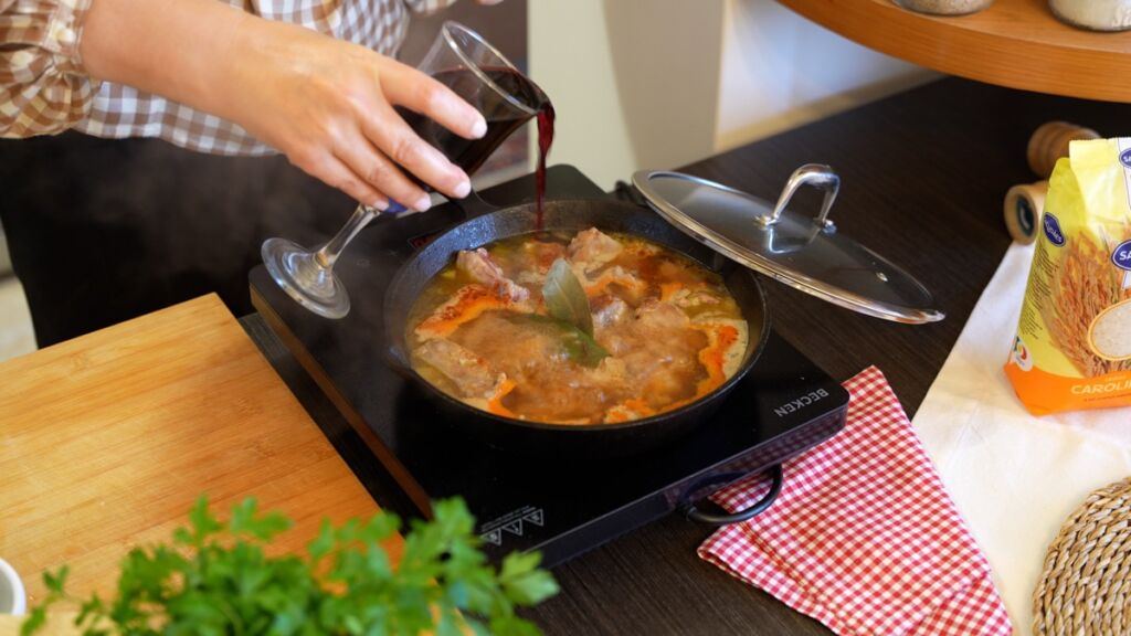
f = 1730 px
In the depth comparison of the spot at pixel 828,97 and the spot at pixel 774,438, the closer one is the spot at pixel 774,438.
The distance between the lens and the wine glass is 1120mm.
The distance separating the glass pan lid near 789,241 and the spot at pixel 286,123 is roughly 368mm.
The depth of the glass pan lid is 1232mm.
